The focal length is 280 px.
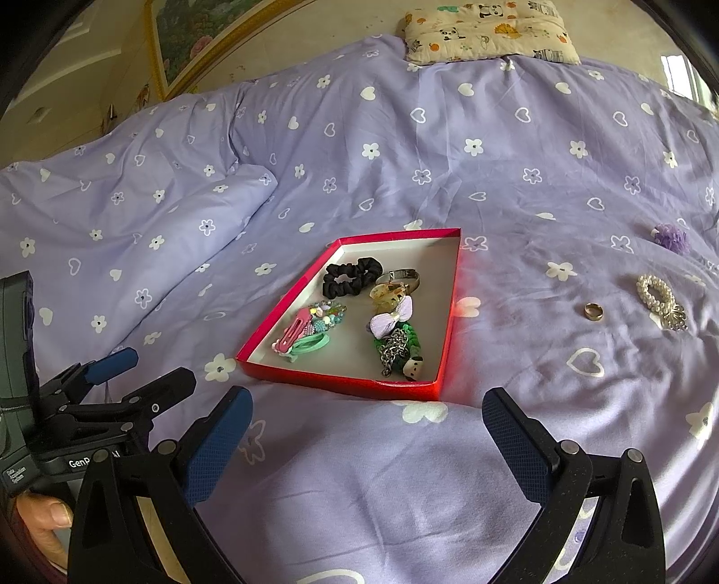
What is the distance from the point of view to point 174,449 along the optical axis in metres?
0.059

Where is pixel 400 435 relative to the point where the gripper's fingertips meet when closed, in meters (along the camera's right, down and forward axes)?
(0.021, 0.041, 0.027)

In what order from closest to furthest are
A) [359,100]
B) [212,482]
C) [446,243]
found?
[212,482], [446,243], [359,100]

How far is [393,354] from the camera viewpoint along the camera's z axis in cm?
23.8

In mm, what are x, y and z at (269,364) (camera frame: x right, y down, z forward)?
(-104, 62, 287)

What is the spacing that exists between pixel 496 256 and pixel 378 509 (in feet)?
1.105

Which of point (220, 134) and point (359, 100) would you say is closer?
point (359, 100)

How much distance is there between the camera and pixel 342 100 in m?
0.543

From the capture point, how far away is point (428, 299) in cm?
31.0

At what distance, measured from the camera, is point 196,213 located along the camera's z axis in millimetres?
591

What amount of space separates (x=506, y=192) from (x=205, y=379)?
1.905 feet

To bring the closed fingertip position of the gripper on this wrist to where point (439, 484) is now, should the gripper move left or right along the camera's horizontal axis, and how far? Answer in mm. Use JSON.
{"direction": "right", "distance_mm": 40}

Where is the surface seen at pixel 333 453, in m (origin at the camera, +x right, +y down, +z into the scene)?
(-0.018, 0.084, 0.144)

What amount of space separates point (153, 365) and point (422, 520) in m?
0.422

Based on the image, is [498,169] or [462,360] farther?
[498,169]

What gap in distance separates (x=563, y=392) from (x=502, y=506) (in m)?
0.104

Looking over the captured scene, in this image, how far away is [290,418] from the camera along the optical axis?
0.187 meters

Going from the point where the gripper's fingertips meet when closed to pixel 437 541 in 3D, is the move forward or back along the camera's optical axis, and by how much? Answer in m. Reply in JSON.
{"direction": "back", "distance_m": 0.028}

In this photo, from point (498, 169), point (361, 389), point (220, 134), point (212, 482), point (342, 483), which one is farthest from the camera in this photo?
point (220, 134)

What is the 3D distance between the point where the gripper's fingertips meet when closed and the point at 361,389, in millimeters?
82

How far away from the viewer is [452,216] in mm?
465

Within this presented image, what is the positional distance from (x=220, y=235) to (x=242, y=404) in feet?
2.226

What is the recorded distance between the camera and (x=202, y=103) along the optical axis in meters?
0.663

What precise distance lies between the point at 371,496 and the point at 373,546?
3.1 cm

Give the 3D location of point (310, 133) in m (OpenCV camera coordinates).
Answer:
(-0.147, -0.472, 0.628)

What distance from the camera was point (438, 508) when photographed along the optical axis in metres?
0.115

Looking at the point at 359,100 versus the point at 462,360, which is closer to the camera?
the point at 462,360
